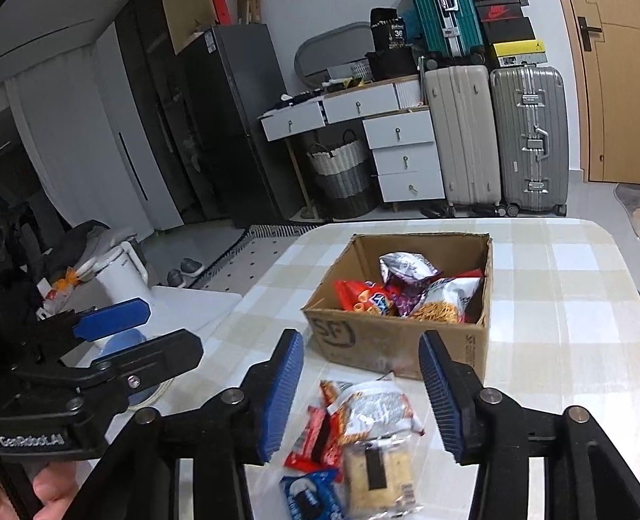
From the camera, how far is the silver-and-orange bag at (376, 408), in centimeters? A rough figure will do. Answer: 25 cm or so.
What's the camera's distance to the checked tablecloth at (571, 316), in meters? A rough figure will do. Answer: The depth is 0.29 m.
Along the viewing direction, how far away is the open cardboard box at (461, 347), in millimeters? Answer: It's roughly 245 mm from the lens.
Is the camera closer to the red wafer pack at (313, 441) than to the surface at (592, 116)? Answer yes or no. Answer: Yes.
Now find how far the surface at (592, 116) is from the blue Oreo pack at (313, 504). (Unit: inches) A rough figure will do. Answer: About 92 in, straight-line.
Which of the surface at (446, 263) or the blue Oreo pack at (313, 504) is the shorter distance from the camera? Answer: Should be the blue Oreo pack at (313, 504).
